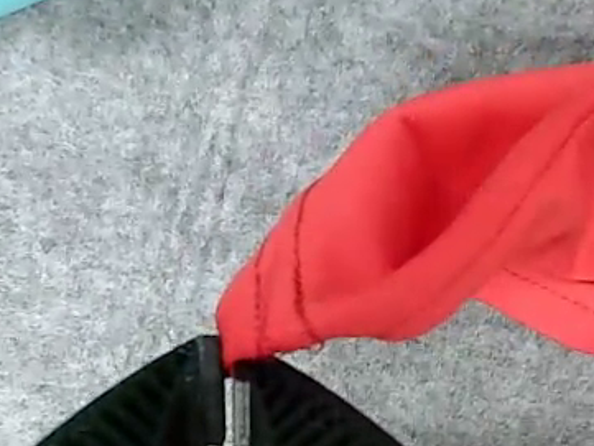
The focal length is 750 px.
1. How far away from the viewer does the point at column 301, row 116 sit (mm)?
about 193 mm
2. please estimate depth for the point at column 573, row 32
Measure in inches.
about 7.4 in
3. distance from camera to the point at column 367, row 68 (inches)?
about 7.5 in
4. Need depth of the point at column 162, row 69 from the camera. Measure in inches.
about 7.4 in
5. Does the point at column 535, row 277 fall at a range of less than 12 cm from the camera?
nope
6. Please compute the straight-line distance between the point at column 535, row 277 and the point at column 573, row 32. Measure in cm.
about 6.1 cm
